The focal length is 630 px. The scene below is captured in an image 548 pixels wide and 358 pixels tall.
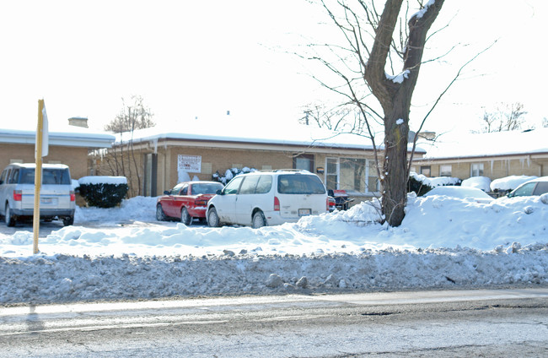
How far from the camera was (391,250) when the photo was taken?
11.9 metres

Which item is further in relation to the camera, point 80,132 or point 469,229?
point 80,132

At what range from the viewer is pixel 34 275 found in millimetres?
8953

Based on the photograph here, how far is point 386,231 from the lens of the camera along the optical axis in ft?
48.2

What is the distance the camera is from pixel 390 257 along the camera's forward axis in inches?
437

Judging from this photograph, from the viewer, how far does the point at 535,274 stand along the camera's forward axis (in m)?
10.9

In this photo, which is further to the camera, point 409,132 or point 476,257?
point 409,132

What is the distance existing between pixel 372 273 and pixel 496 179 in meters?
27.8

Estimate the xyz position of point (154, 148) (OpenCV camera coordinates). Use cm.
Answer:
(-527, -136, 2789)

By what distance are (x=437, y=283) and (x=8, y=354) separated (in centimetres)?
709

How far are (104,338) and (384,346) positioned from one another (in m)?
2.71

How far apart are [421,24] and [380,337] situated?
34.1ft

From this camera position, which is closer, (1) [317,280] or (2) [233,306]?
(2) [233,306]

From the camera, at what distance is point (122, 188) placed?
80.3ft

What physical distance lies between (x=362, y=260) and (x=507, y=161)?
2824 cm

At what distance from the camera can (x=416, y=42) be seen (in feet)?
49.5

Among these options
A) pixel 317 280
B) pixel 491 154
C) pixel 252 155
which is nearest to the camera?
pixel 317 280

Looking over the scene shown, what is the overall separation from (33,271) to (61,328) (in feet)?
9.23

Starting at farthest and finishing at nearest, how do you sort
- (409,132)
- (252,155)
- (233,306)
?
(252,155) > (409,132) > (233,306)

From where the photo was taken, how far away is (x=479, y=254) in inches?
460

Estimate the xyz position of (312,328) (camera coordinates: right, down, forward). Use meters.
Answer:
(0.41, 1.60, 6.75)

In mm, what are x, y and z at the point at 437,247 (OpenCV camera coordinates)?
(3294, 1380, 12672)

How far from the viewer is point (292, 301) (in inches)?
333
